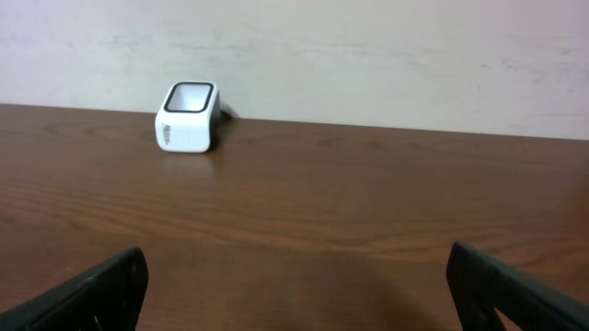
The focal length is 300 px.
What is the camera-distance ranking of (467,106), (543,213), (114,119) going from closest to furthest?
(543,213), (467,106), (114,119)

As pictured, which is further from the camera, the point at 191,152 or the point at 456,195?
the point at 191,152

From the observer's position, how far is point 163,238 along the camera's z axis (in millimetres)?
329

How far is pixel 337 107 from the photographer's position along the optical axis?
1.878 feet

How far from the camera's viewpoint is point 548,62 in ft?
1.617

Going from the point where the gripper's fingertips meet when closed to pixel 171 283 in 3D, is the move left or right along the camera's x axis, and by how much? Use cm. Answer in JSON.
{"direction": "left", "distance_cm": 11.3}

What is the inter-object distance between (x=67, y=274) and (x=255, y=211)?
19.7cm

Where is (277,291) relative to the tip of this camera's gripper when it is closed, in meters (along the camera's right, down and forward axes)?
(-0.013, 0.084, 0.182)

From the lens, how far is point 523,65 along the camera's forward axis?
1.638 ft

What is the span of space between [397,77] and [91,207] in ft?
1.677

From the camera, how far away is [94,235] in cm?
32.8

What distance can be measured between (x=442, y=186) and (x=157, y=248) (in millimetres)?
382

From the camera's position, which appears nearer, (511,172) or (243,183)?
(243,183)

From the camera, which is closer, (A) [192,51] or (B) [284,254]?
(B) [284,254]

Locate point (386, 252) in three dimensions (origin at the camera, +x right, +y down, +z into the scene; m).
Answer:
(0.102, 0.095, 0.321)

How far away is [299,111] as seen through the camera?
1.923 ft

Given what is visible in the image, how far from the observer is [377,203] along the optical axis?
1.288ft

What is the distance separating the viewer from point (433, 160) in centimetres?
49.1

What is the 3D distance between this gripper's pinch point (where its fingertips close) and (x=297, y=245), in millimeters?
237

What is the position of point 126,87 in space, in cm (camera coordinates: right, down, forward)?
(-33.7, -15.6, 60.4)

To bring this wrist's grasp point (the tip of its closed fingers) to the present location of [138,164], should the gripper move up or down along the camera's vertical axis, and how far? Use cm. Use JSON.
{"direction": "up", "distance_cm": 3.5}

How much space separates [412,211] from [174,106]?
392mm

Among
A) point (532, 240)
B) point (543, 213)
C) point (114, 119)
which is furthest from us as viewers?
point (114, 119)

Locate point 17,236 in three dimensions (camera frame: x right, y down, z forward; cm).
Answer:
(-29.9, 7.9, 32.3)

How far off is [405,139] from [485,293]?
1.671 feet

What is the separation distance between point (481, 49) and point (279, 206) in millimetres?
429

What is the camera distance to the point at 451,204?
15.49 inches
